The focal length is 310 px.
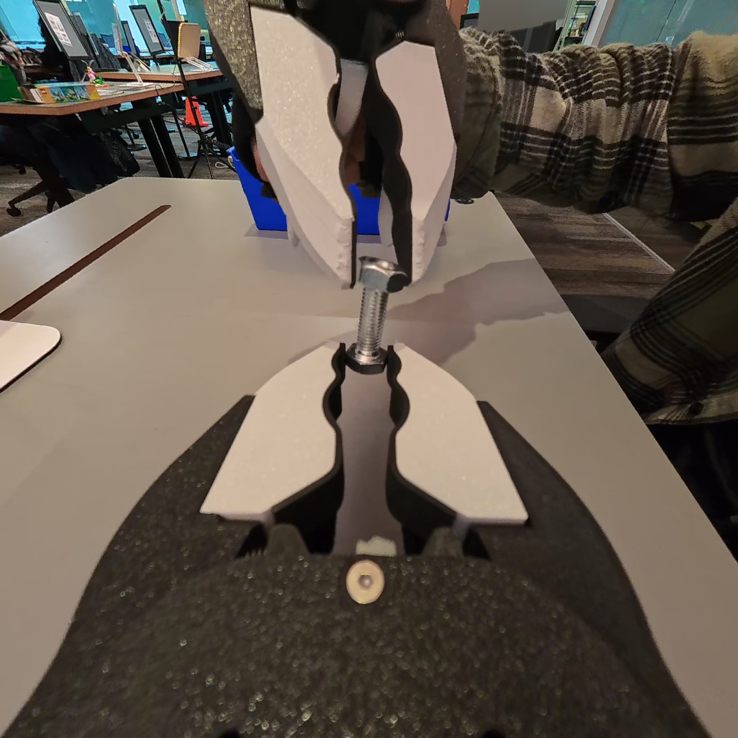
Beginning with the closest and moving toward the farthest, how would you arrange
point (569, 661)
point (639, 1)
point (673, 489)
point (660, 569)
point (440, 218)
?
point (569, 661) → point (440, 218) → point (660, 569) → point (673, 489) → point (639, 1)

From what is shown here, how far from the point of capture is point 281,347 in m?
0.291

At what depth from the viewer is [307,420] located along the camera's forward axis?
8.6 centimetres

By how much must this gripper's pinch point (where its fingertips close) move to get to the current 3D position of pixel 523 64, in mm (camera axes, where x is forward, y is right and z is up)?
(71, 108, 202)

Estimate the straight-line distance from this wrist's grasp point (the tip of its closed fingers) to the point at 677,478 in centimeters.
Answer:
23.1

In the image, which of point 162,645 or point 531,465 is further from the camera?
point 531,465

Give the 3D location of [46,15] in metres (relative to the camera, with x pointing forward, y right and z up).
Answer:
(2.075, -2.162, 2.368)

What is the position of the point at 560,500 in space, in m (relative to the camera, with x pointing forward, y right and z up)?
(0.067, 0.042, -0.029)

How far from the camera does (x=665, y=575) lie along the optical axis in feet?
0.551

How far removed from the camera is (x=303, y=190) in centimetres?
9.7

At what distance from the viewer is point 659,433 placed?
316 mm

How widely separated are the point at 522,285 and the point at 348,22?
32.3cm

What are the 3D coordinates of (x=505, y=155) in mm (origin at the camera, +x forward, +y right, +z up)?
(245, 108, 169)

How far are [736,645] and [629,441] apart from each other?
4.40 inches

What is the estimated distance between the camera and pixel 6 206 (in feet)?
7.946

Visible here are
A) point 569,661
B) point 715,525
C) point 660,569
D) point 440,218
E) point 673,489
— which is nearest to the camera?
point 569,661

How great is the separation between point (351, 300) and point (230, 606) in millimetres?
321

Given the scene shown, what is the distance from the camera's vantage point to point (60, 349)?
0.285 meters

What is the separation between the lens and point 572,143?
0.245 meters

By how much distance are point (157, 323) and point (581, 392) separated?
15.74 inches

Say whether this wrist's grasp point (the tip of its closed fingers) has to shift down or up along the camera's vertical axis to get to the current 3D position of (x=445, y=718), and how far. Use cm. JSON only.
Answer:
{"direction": "down", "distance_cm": 5.2}

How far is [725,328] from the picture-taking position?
0.260 metres

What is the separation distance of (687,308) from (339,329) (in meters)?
0.315

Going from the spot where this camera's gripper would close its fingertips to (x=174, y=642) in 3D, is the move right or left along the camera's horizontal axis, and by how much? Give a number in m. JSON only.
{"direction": "left", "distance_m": 0.026}

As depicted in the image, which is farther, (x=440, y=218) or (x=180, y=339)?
(x=180, y=339)

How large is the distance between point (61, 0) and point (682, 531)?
13.704 feet

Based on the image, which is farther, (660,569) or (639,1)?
(639,1)
